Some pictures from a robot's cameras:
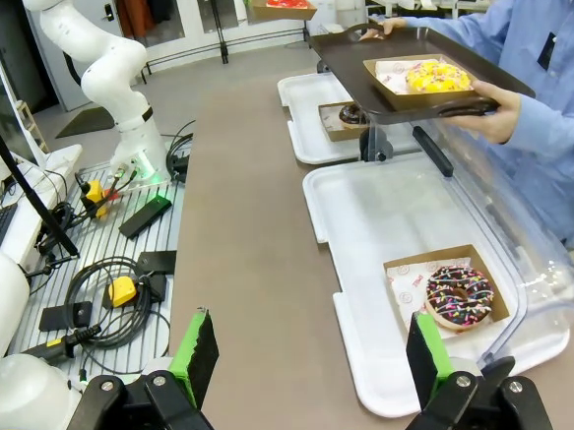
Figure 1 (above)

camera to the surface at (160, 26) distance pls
362.1 cm

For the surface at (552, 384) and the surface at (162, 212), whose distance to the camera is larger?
the surface at (162, 212)

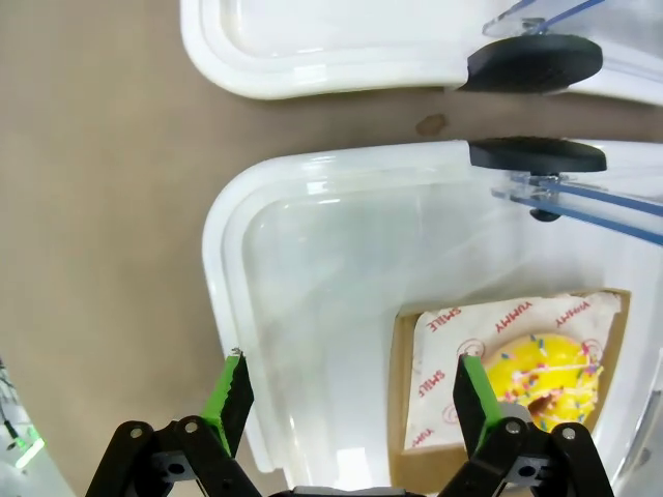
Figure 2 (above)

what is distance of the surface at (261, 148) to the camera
18.3 cm

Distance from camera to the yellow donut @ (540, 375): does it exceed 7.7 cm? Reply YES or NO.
YES

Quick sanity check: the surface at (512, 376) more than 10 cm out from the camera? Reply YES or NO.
YES

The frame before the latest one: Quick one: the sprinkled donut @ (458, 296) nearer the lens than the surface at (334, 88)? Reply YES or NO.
YES

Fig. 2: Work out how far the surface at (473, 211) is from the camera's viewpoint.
18.0 cm

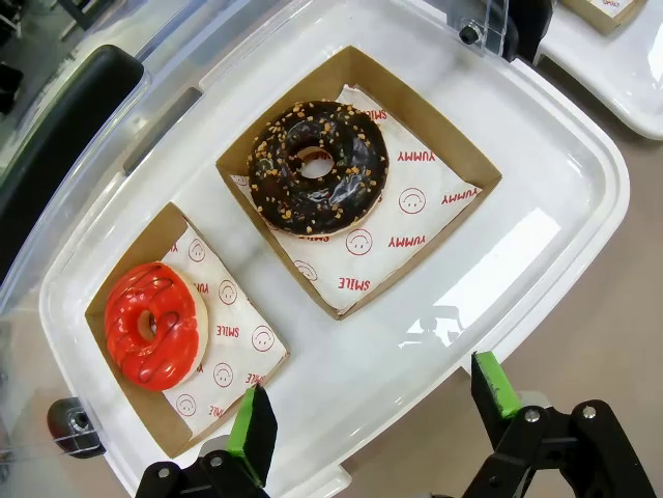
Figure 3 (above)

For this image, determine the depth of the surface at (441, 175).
23.6 cm

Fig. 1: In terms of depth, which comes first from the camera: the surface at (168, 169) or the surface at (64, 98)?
the surface at (168, 169)

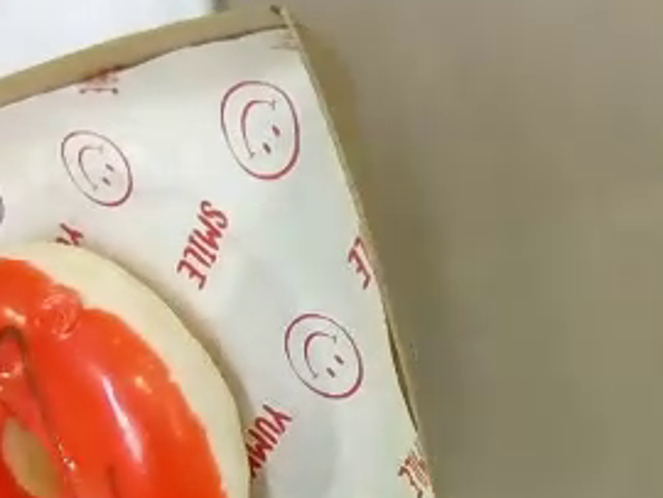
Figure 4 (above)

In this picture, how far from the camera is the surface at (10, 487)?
17.9 cm

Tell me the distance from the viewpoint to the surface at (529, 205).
26.8 cm

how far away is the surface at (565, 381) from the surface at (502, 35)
11.5 cm

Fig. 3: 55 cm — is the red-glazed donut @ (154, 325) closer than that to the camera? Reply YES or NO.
YES

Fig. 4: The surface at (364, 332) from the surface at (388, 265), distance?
11.7 cm

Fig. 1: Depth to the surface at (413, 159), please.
66.8 cm

